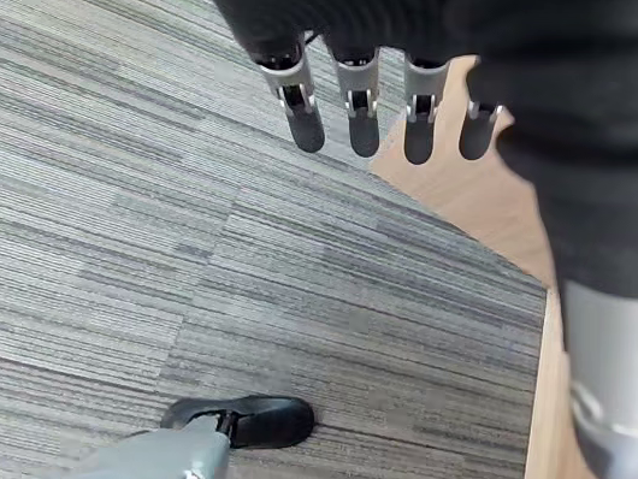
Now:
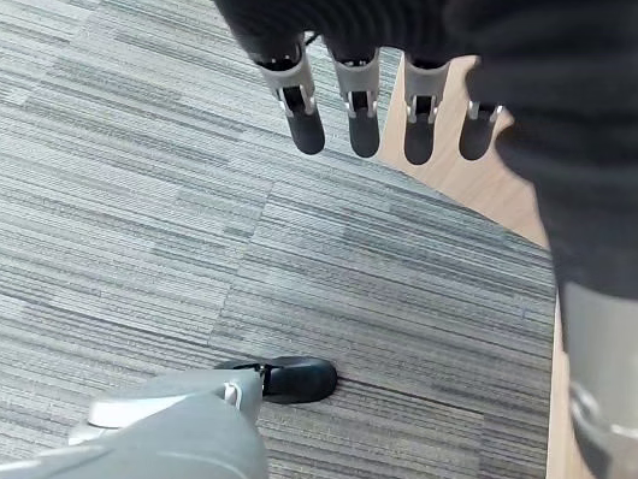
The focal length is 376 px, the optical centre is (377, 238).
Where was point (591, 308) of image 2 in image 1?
on the gripper
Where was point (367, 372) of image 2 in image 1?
[344, 415]
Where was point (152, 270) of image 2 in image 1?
[80, 298]
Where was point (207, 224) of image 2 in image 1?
[153, 239]
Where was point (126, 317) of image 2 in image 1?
[49, 358]
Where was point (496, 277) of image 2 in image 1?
[486, 306]
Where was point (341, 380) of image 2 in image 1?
[315, 426]
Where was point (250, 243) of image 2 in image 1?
[209, 265]
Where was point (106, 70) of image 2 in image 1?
[16, 22]
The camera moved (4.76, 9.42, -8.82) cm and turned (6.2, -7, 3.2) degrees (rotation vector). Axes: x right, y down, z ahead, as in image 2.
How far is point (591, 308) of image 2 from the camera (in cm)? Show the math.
Match in image 1: it moves with the camera, so can't triangulate
Estimated depth: about 8.4 cm
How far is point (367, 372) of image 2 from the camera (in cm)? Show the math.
Match in image 1: (344, 415)
Lens distortion: small
With the camera's turn undone = (344, 415) rotated by (-6.2, 7, -3.2) degrees = (401, 468)
Shift in y = 468 - 372 = 96 px
Pixels from centre = 468 - 238 = 230 px
Depth = (focal length * move down - pixels from centre * move ahead) / shift = (376 * 9.42 - 230 * (-8.82)) / 96 = (3541.92 - (-2028.6)) / 96 = 5570.52 / 96 = 58.0 cm
